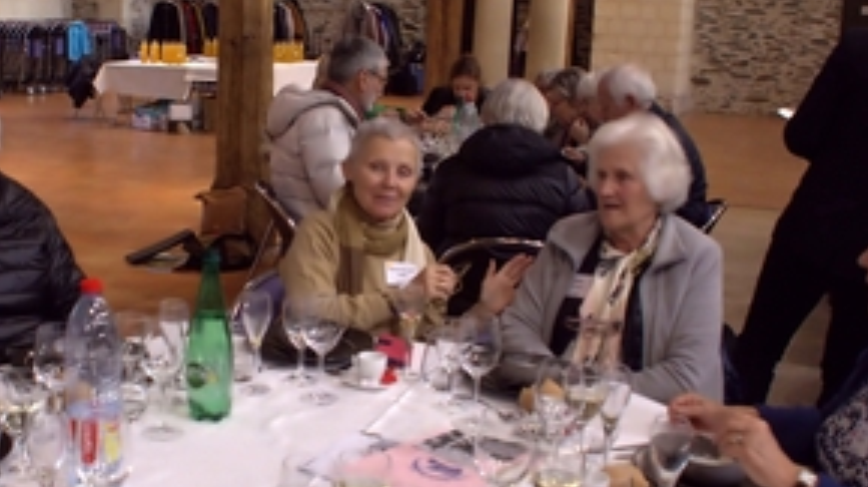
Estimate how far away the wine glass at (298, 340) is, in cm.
246.3
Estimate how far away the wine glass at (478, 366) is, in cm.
234.2
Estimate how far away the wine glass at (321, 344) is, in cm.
246.3
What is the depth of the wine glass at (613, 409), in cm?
202.7
